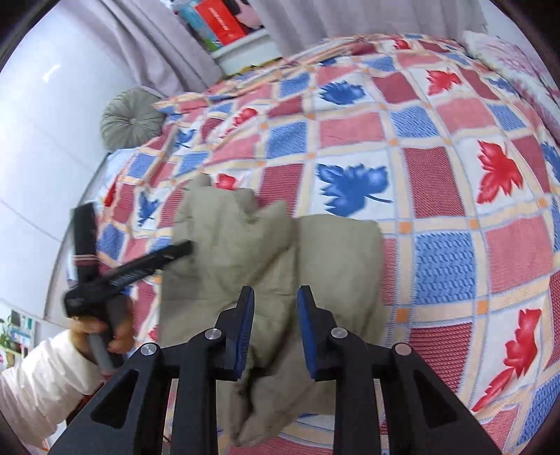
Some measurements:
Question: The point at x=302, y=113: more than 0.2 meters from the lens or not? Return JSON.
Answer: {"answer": true}

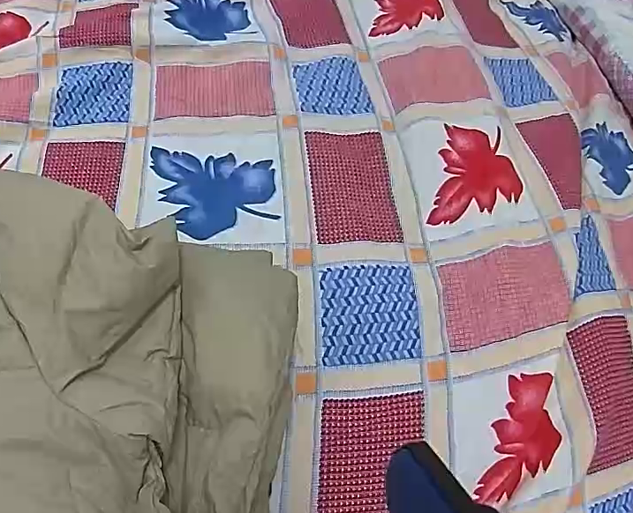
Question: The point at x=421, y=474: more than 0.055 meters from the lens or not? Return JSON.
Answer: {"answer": true}

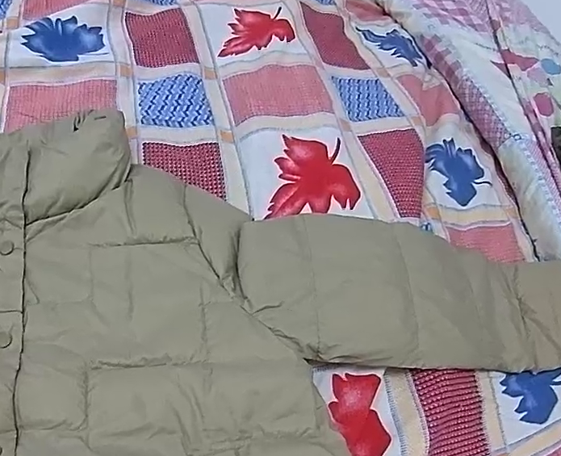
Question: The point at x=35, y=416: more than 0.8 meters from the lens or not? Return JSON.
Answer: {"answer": false}

